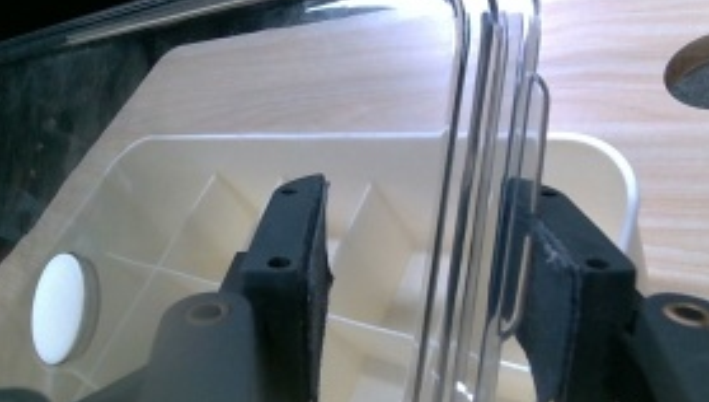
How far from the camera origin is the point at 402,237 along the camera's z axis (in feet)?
0.819

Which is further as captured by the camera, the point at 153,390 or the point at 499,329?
the point at 499,329

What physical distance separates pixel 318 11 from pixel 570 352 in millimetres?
121

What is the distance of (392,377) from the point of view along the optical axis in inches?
9.26

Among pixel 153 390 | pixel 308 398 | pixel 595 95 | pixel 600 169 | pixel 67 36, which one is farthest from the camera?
pixel 595 95

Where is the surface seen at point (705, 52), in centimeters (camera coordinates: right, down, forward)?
(16.9, -7.2, 26.0)

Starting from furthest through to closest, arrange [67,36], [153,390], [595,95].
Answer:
[595,95]
[67,36]
[153,390]

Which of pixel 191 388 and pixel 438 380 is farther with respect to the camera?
pixel 438 380

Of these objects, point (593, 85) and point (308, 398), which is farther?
point (593, 85)

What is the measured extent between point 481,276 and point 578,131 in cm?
20.2

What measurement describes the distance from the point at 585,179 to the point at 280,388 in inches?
5.16

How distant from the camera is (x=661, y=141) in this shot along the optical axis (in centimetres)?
23.8

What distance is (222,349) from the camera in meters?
0.061

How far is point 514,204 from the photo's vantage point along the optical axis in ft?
0.297

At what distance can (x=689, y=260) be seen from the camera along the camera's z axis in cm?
20.4

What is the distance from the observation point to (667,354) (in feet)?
0.197

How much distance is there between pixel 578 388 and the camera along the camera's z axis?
2.88 inches

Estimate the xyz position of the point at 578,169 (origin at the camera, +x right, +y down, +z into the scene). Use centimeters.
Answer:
(7.1, -1.0, 17.3)

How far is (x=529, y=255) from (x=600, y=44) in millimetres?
247

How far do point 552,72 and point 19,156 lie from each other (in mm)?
278

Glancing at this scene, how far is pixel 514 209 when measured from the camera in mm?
90

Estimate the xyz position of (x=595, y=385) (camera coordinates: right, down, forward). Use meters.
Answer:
(0.032, 0.024, 0.073)

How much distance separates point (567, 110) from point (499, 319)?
0.215 metres
